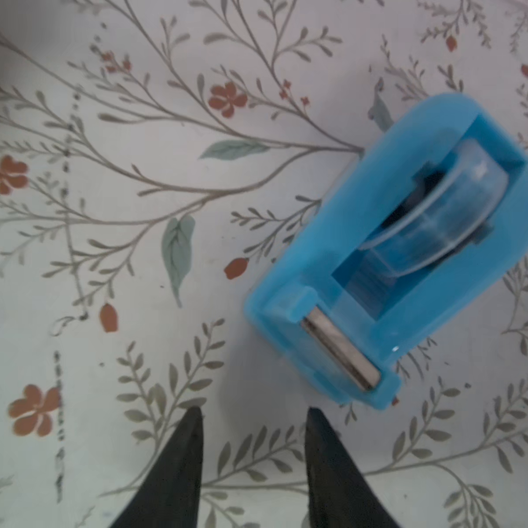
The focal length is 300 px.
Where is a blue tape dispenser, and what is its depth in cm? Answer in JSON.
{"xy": [431, 218], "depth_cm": 7.7}
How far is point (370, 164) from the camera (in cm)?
9.2
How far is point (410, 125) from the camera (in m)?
0.090
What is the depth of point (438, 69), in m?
0.145
